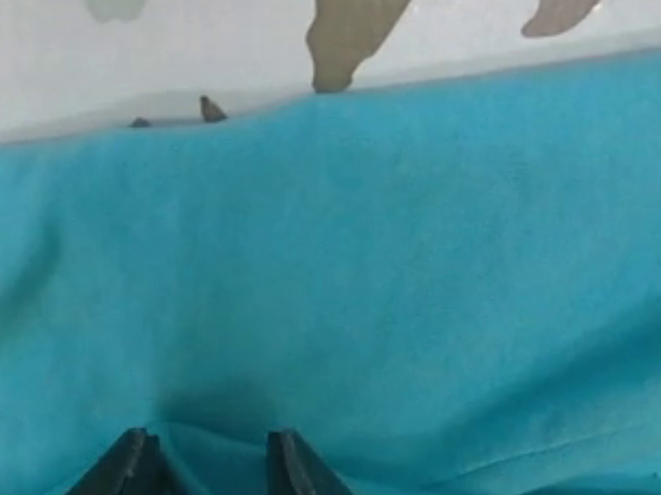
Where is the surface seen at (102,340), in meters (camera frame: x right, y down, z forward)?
(-0.039, 0.016, 0.142)

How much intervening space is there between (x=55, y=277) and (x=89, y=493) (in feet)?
0.150

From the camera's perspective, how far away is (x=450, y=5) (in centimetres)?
13.9

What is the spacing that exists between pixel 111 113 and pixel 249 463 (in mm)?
65

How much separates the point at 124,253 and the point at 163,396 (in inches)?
1.07

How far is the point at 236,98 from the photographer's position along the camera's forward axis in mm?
140

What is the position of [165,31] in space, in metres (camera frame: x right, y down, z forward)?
(-0.026, -0.034, 0.135)

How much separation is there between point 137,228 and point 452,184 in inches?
2.03

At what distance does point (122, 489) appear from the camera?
0.346 ft

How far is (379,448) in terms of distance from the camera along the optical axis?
0.507 ft

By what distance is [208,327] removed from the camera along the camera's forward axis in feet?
0.473

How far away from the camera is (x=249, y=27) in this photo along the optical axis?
136 mm

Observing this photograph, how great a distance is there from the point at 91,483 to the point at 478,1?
93 mm

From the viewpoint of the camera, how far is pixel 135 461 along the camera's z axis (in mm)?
119

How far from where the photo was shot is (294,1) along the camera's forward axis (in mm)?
136

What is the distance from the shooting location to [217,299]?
0.143 meters

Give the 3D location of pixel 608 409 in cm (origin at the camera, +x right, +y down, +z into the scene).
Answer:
(4.7, 2.8, 15.1)

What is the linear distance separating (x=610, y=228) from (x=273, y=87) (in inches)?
2.38
